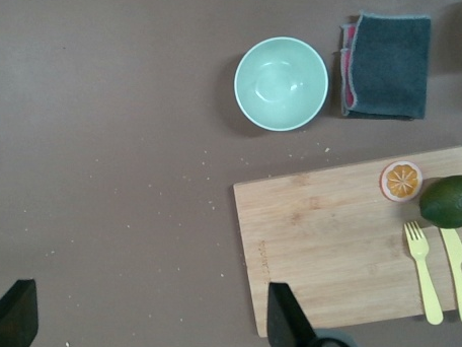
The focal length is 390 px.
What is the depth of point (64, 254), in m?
0.605
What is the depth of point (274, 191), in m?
0.562
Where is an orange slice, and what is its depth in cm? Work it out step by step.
Pixel: (400, 180)
Edge pixels: (380, 181), (421, 181)
Span in pixels = 421 - 380 = 41 px
Real span: about 5.7 cm
Distance = focal length * real span / span in pixels = 390 * 5.7 / 41 = 54.2 cm
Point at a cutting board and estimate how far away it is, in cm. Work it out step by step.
Pixel: (322, 232)
Edge pixels: (349, 165), (374, 321)
Span in pixels = sqrt((374 - 349)^2 + (321 - 165)^2) = 158 px
Real span: about 23.8 cm
Distance = focal length * real span / span in pixels = 390 * 23.8 / 158 = 58.7 cm
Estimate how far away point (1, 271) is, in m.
0.614
